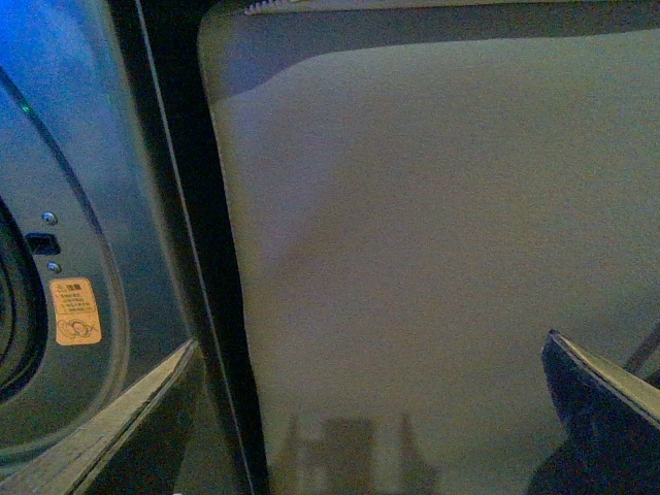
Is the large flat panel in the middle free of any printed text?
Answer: Yes, it's plain.
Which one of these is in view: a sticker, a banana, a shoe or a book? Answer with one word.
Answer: Sticker
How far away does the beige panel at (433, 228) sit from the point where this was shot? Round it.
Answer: 9 inches.
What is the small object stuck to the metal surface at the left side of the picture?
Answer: An orange warning label
